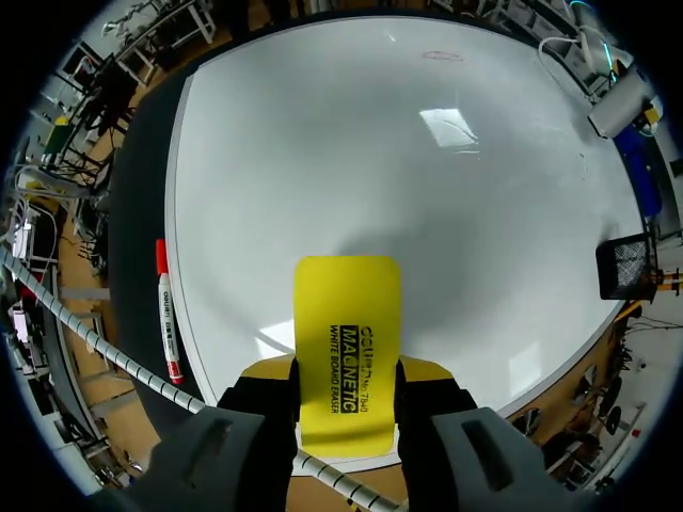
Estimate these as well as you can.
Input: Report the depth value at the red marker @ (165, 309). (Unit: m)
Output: Close to 0.166m.
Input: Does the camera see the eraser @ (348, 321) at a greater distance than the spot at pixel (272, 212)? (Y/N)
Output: N
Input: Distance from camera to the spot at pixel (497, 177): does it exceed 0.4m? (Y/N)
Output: N
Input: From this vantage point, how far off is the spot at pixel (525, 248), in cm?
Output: I'd say 16.1cm.
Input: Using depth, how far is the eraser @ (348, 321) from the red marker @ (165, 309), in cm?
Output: I get 19.4cm.
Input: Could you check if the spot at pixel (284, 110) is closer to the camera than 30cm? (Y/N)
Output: Y
